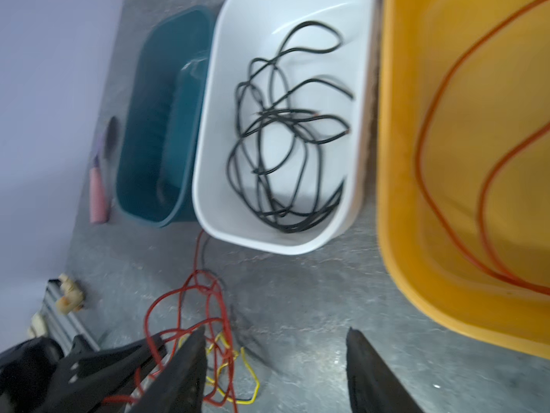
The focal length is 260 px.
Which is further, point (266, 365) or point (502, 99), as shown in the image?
point (266, 365)

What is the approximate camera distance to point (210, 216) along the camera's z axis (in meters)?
0.25

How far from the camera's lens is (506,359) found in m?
0.17

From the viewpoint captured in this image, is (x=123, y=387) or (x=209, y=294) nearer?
(x=123, y=387)

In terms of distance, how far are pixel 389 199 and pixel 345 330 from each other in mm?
126

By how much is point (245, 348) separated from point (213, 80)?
0.27 meters

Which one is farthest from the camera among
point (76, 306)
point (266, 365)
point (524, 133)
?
point (76, 306)

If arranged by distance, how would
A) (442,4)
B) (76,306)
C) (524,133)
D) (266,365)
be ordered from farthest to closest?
1. (76,306)
2. (266,365)
3. (442,4)
4. (524,133)

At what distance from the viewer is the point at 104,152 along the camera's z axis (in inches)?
21.43

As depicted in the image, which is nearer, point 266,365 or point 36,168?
point 266,365

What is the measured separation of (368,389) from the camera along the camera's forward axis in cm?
7.8

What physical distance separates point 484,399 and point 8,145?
2.629ft

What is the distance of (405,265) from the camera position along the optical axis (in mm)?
157

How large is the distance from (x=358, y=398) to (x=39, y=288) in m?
0.81

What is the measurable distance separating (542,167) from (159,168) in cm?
42.2

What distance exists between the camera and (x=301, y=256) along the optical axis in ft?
0.85

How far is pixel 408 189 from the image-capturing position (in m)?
0.19

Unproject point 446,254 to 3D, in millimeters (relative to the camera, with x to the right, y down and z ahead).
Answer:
(123, 32, 188)

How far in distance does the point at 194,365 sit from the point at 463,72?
24.2cm

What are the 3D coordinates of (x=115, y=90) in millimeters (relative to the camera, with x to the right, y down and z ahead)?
(-344, -236, 554)

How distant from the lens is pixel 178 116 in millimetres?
399

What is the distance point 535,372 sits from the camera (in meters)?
0.16

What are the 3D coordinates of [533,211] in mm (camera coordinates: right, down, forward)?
(163, 3, 164)
